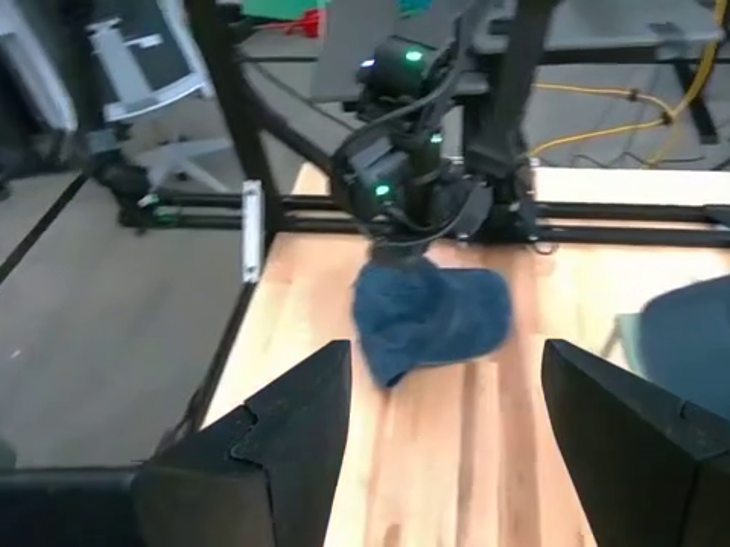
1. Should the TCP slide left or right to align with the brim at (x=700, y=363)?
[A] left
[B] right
[B] right
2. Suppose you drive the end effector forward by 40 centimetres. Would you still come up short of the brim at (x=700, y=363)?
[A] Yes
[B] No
[B] No
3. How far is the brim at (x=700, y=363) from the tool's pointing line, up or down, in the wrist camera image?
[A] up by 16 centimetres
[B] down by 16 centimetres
[B] down by 16 centimetres
